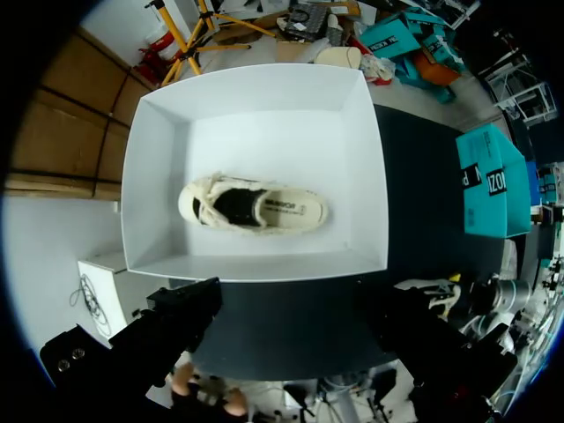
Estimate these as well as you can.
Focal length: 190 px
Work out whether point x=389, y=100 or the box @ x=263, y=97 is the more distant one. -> point x=389, y=100
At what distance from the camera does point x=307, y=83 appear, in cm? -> 24.9
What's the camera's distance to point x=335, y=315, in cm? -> 34.7
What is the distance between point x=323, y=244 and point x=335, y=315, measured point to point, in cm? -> 16.2
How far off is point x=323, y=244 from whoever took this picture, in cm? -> 34.4
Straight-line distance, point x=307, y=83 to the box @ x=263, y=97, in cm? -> 8.6
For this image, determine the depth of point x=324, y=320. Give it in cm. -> 34.7
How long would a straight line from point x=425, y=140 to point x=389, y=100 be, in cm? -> 114.1
